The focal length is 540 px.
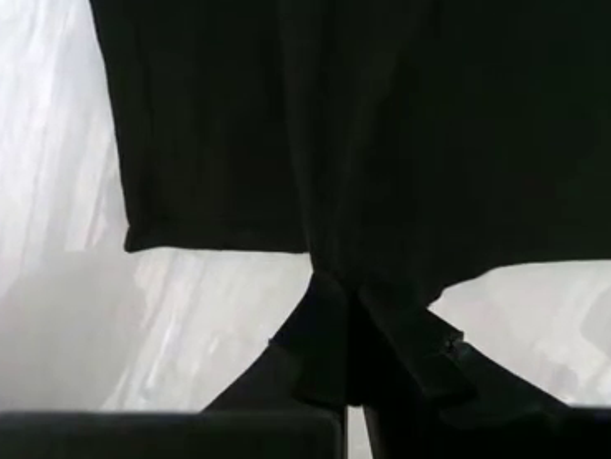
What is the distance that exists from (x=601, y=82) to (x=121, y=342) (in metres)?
0.217

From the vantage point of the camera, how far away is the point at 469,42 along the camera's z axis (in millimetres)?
186

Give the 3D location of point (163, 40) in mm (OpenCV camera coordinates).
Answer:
(-48, -64, 178)

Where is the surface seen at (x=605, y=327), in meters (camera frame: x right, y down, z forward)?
(0.134, 0.044, 0.243)

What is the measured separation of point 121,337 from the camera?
0.752ft

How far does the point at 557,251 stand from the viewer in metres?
0.224

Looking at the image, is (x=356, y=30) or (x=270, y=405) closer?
(x=270, y=405)

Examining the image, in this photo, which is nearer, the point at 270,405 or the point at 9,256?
the point at 270,405

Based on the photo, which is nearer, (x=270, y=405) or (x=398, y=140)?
(x=270, y=405)

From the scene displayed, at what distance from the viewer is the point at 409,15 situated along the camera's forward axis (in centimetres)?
18.0

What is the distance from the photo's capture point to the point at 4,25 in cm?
17.5

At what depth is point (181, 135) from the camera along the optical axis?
192 millimetres

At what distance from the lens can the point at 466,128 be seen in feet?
0.652

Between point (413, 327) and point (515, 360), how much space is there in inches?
7.55

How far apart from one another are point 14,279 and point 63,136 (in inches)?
2.58

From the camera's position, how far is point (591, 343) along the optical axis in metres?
0.247

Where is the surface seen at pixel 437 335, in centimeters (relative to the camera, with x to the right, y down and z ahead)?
(1.9, 1.5, 7.7)

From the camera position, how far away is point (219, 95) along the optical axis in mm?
186

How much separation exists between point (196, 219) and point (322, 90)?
0.069 m

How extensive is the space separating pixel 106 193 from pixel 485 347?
175 millimetres

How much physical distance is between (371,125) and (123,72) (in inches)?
3.51
